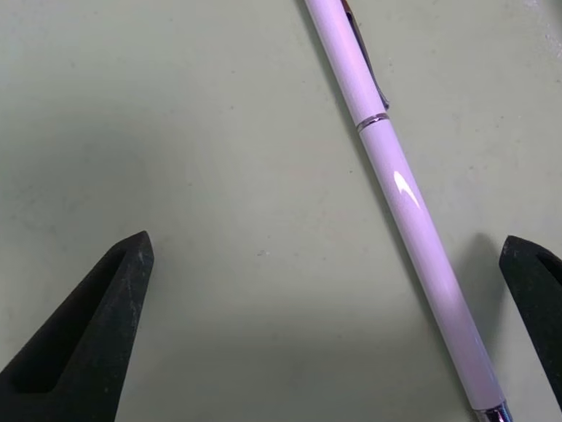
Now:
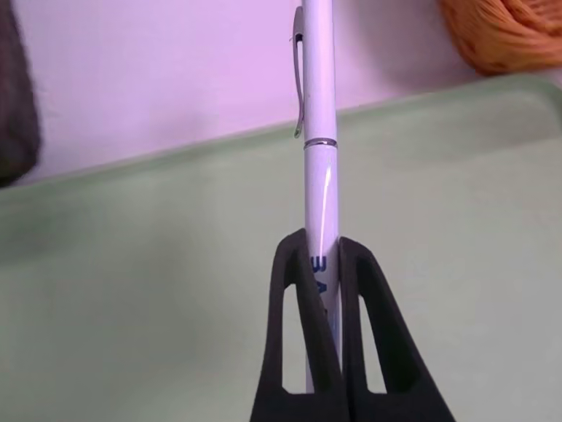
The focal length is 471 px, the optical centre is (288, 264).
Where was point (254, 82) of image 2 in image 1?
out of view
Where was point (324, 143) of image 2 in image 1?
moved
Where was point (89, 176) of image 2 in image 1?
out of view
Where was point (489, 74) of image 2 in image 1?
out of view
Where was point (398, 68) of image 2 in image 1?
out of view
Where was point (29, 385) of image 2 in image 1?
out of view
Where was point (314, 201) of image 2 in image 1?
moved
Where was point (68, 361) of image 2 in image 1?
out of view
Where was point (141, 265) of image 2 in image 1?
out of view
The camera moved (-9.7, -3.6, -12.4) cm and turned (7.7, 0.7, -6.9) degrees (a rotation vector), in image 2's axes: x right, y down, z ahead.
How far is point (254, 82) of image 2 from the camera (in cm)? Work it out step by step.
In image 1: out of view, so can't triangulate
Depth by eye ≈ 28.7 cm
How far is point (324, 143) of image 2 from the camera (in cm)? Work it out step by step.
In image 1: it moved, so can't triangulate
Depth by eye ≈ 12.9 cm
